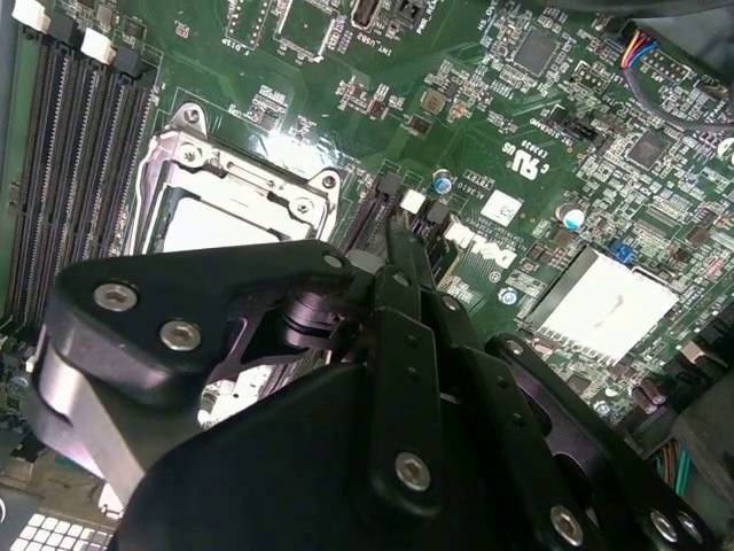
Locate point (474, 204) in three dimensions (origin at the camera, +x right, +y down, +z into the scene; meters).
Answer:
(0.044, -0.027, 0.182)

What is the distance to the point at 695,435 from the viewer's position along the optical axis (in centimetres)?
19.1

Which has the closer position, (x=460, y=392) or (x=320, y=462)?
(x=320, y=462)

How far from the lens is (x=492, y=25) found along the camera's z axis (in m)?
0.152

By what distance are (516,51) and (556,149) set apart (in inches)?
1.55

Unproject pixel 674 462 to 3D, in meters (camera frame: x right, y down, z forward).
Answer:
(0.144, 0.088, 0.208)

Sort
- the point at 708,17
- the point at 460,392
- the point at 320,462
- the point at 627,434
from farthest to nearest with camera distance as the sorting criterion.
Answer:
the point at 627,434 → the point at 708,17 → the point at 460,392 → the point at 320,462

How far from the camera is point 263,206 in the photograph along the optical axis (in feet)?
0.583

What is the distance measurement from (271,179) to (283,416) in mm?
120

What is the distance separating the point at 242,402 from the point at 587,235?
184 millimetres

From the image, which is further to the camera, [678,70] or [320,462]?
[678,70]

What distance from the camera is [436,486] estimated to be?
2.50 inches

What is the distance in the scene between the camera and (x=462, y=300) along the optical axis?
8.04 inches

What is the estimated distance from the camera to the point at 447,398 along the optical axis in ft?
0.318

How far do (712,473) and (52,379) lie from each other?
0.744 feet

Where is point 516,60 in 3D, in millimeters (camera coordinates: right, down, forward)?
(53, -74, 157)

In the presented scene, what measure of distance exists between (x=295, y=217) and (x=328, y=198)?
0.050ft

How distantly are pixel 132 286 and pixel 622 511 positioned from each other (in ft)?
0.318

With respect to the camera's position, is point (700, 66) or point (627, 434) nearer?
point (700, 66)

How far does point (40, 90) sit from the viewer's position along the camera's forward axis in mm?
161

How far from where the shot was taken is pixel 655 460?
8.63 inches

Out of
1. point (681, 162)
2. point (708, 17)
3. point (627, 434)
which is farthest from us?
point (627, 434)

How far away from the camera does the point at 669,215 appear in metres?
0.183
